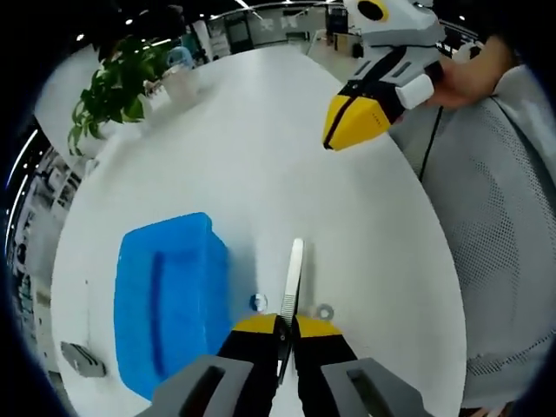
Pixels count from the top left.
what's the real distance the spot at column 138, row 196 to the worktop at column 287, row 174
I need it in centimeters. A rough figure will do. approx. 26 centimeters
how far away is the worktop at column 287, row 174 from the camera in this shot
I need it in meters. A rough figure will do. approx. 0.21 meters
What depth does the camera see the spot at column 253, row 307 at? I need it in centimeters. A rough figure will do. approx. 15 centimeters
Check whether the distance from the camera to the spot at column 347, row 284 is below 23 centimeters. yes
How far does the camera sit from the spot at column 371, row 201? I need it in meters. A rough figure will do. approx. 0.18 meters
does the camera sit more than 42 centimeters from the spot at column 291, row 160 no
